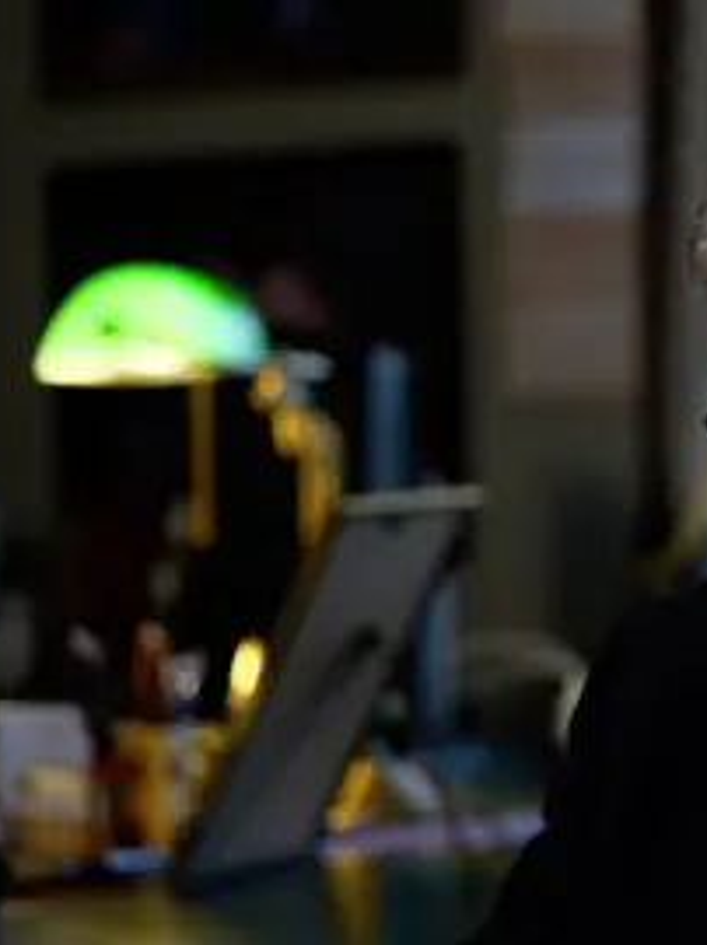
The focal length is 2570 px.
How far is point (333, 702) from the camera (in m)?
2.137
